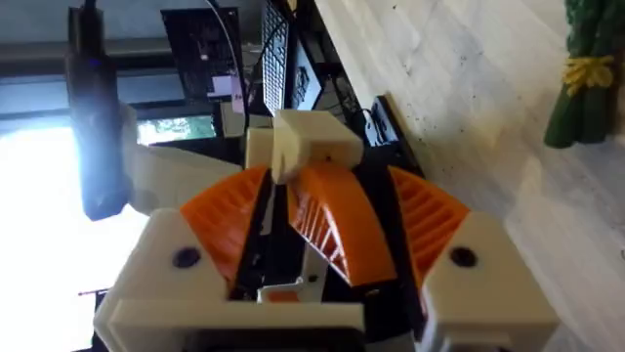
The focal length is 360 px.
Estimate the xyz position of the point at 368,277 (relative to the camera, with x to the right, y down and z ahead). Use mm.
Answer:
(19, 39, 131)

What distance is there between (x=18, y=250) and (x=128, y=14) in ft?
6.89

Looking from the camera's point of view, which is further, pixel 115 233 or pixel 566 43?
pixel 115 233

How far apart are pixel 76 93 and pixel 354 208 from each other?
21.1 centimetres

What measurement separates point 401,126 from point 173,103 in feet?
10.00

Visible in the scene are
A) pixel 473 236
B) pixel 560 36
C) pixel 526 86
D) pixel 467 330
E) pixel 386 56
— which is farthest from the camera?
pixel 386 56

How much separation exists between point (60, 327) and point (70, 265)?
1.564 feet

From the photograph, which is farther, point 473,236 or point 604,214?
point 604,214

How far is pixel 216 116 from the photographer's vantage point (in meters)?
3.03

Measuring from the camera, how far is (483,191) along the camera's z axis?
0.30 metres

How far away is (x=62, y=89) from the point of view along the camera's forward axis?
9.771ft

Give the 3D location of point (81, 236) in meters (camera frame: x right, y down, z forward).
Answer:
(-1.954, 0.543, 2.966)

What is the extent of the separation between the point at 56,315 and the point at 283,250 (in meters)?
3.24

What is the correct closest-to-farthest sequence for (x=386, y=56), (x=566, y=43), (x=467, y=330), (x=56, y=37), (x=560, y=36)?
(x=467, y=330) → (x=566, y=43) → (x=560, y=36) → (x=386, y=56) → (x=56, y=37)

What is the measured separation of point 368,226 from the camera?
132mm

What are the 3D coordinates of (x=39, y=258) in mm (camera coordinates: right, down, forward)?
(-2212, 701, 2850)

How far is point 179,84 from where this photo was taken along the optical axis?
325.7 centimetres

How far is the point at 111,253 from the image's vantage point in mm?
2995

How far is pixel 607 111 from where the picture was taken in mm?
195

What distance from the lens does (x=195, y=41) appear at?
1.91 m

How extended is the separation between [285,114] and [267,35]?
2.547ft

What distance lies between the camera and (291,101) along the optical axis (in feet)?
3.00
